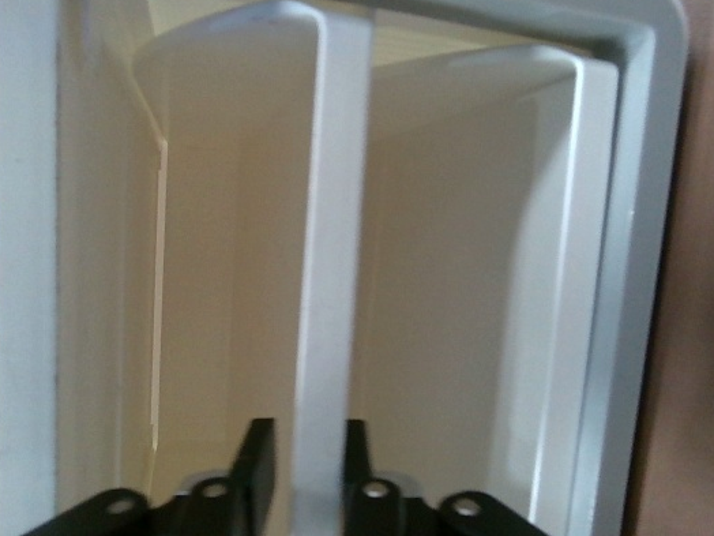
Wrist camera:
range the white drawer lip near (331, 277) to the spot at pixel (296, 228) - 152 mm.
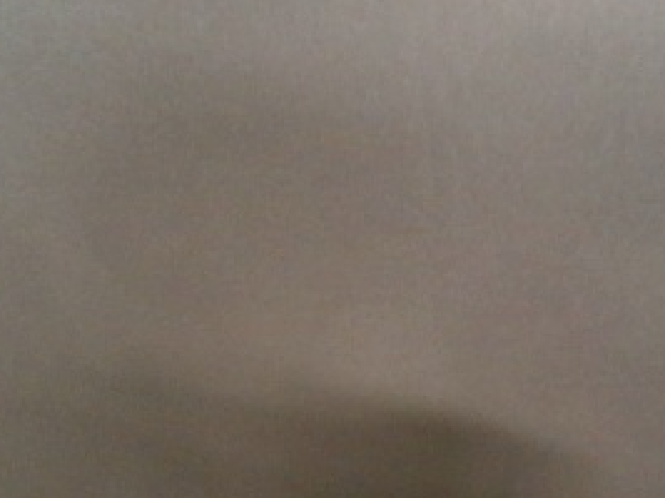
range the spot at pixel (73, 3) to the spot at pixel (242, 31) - 25 mm.
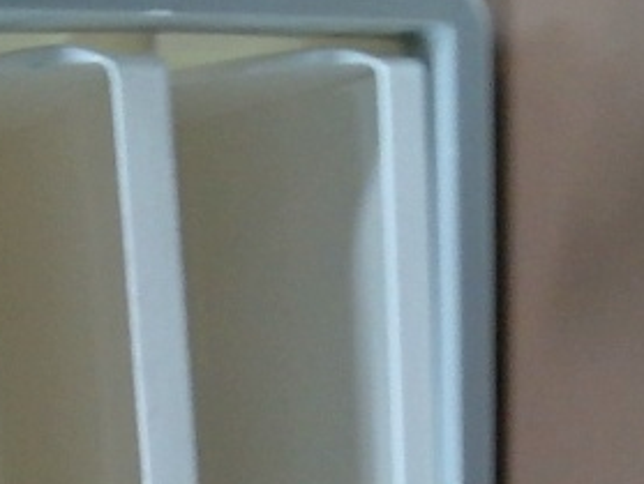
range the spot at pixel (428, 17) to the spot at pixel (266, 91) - 59 mm.
